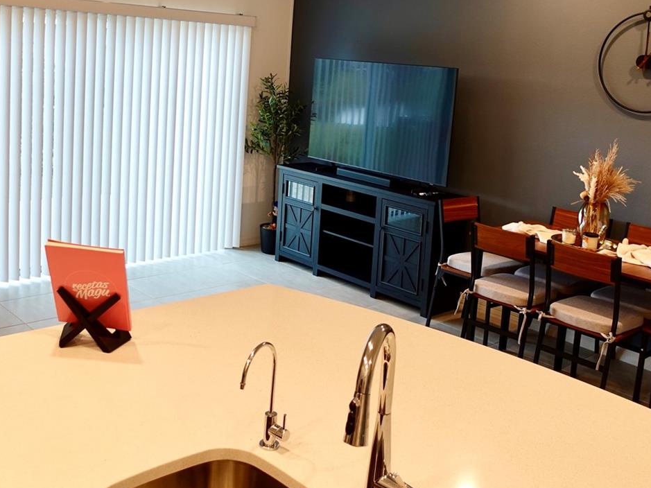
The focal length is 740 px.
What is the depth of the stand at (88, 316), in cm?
211.2
